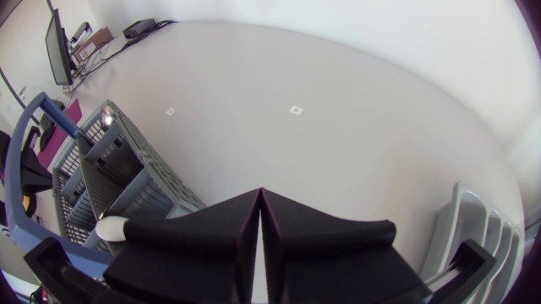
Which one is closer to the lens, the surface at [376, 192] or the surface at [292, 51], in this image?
The surface at [376, 192].
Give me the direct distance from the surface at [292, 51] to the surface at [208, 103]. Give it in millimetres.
227 millimeters.
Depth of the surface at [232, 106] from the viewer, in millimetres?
325 millimeters.
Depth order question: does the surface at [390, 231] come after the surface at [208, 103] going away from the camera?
No.
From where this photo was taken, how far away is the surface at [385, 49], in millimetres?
354 millimeters.
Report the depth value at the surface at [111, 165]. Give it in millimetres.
198 millimeters.
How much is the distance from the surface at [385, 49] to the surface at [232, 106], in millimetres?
387 millimeters.
